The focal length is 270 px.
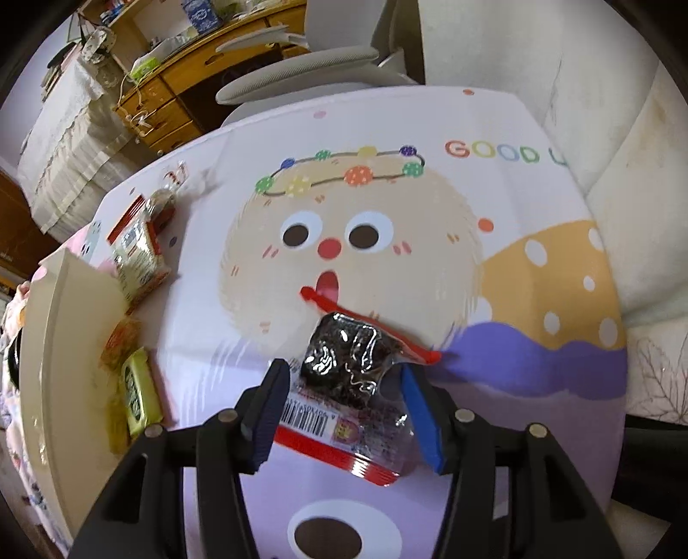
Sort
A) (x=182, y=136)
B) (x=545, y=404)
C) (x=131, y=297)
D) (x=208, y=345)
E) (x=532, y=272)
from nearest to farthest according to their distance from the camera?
1. (x=545, y=404)
2. (x=532, y=272)
3. (x=208, y=345)
4. (x=131, y=297)
5. (x=182, y=136)

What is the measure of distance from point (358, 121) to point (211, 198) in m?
0.148

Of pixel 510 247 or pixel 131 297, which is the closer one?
pixel 510 247

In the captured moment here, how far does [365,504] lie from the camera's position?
107 millimetres

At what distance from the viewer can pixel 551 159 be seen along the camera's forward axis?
143mm

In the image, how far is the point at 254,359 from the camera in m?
0.147

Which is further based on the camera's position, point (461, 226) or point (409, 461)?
point (461, 226)

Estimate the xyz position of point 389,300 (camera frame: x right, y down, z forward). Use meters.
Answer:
(0.024, 0.003, 0.140)

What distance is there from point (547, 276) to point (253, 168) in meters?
0.239

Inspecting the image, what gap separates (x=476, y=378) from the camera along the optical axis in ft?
0.384

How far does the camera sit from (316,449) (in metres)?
0.115

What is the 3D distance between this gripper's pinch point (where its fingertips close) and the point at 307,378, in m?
0.021

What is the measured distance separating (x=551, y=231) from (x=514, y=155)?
71 millimetres

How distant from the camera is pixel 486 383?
115mm

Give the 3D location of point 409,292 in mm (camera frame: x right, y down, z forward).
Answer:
(35, -2, 139)

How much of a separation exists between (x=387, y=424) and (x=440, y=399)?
0.040m

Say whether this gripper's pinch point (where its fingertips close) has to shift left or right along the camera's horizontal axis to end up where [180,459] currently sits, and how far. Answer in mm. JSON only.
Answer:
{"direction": "left", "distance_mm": 55}

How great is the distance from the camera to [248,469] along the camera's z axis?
64 mm

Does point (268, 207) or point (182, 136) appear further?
point (182, 136)

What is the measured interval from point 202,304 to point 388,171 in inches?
6.38

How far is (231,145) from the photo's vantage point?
0.742 feet

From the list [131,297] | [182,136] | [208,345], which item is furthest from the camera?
[182,136]

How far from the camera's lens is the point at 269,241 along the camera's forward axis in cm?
17.0

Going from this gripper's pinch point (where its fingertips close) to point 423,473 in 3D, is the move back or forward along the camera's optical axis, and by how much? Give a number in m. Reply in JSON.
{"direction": "back", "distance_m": 0.022}

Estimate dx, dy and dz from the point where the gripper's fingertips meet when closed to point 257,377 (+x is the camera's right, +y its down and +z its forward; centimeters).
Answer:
(-5.2, 1.2, 1.3)

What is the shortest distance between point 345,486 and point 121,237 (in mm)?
263

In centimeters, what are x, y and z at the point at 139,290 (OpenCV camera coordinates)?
(-17.6, -0.4, 17.6)
